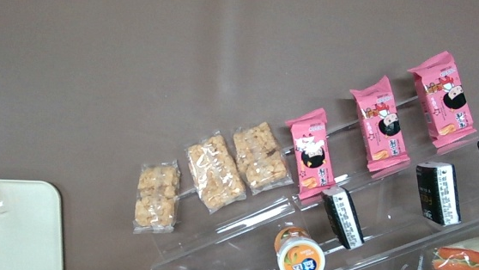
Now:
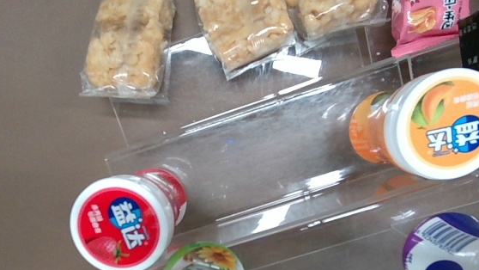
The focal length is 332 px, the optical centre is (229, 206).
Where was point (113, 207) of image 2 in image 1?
out of view
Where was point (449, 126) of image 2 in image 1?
[300, 263]
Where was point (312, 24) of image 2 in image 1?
[254, 186]
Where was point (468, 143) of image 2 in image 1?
[310, 269]
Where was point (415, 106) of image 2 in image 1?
[284, 256]
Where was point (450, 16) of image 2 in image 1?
[323, 180]
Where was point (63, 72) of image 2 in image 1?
[119, 210]
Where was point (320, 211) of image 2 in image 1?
out of view
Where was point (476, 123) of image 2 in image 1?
[311, 261]
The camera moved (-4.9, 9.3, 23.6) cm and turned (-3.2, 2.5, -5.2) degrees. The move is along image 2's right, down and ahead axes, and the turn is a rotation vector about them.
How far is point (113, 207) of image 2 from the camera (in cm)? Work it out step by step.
Same point in image 1: out of view, so can't triangulate
Depth ≈ 17.8 cm
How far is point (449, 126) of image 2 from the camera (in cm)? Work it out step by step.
Same point in image 1: (300, 263)
Lens distortion: small
Corrected for the turn = (300, 263) rotated by (3.2, -2.5, 5.2) degrees = (280, 249)
Parallax in x = 280 − 449 = -169 px
Pixels from centre = 280 − 229 = 51 px
Depth = (focal length × move right − pixels from centre × move ahead) ÷ parallax = (332 × (-4.9) − 51 × 23.6) ÷ (-169) = (-1626.8 − 1203.6) ÷ (-169) = -2830.4 ÷ (-169) = 16.7 cm
